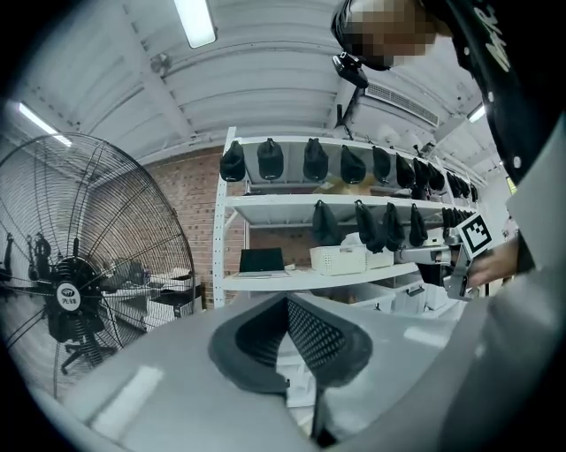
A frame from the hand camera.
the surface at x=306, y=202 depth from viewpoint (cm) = 66
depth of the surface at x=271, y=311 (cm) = 9
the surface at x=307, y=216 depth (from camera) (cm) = 100
